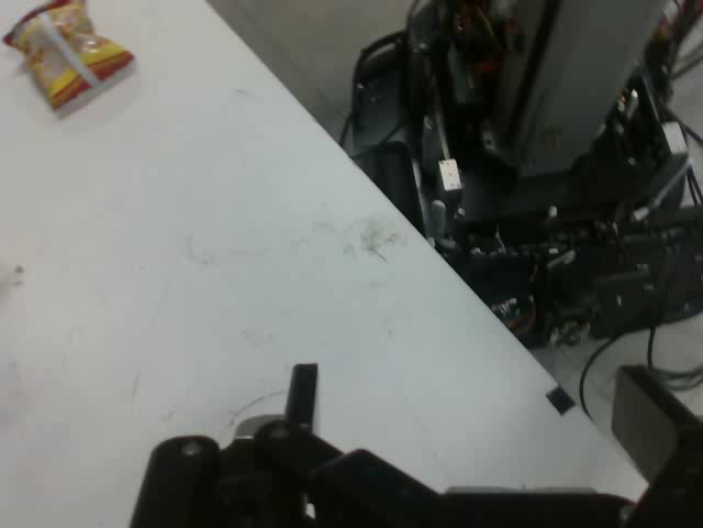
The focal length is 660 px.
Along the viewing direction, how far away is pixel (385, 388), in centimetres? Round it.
Pixel (385, 388) sits about 50 centimetres away.
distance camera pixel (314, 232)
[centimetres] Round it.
That's 54 centimetres.
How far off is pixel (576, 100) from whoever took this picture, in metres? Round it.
Maybe 0.72 metres.
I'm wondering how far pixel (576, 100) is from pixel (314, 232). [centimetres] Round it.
They're about 36 centimetres apart.
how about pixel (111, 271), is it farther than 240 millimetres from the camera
yes
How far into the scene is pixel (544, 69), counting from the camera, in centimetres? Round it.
That's 67 centimetres.
